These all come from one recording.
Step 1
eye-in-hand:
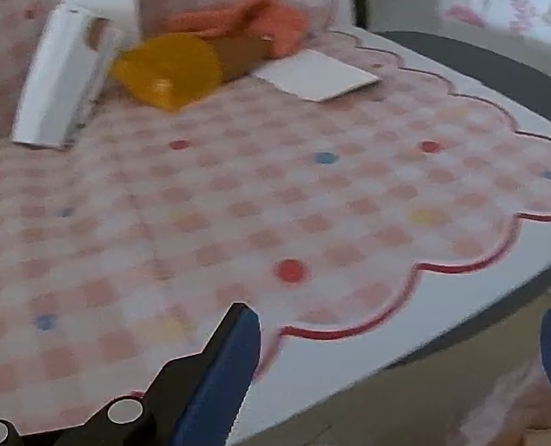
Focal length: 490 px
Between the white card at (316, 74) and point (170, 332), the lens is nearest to point (170, 332).
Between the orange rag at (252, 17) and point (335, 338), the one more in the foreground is point (335, 338).
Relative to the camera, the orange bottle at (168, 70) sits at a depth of forty centimetres.
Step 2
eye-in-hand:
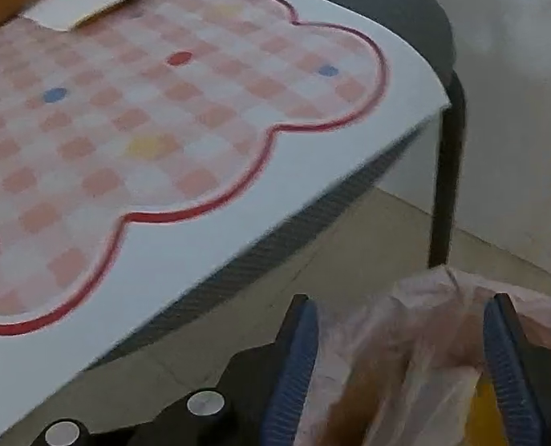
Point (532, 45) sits forty-nine centimetres from the camera.
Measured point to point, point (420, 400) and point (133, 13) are forty-one centimetres apart.
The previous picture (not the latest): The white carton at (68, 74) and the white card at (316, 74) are twenty-two centimetres apart.
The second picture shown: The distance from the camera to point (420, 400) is forty-four centimetres.
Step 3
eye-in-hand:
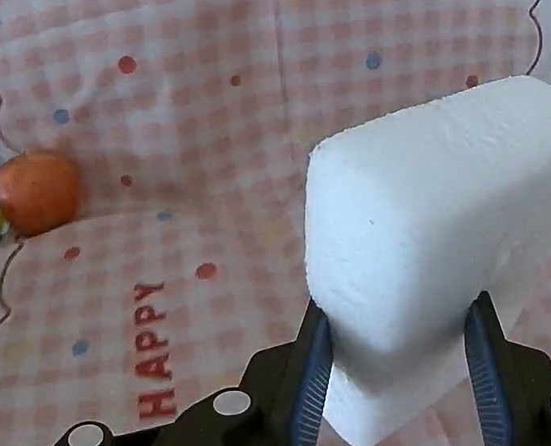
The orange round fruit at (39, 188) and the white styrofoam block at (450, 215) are forty centimetres apart.
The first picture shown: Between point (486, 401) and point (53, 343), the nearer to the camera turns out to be point (53, 343).
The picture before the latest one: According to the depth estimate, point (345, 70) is twenty-four centimetres from the camera.
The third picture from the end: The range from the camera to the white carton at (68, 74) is thirty-eight centimetres.
